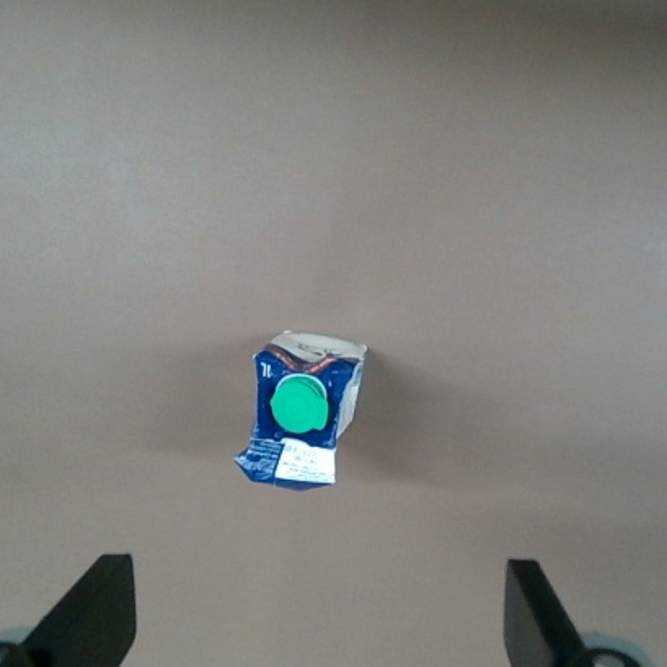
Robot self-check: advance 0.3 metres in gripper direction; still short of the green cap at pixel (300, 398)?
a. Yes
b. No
b

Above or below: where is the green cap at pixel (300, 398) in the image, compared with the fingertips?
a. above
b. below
a

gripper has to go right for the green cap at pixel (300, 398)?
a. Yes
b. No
b

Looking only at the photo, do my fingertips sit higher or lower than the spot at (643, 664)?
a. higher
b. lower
a

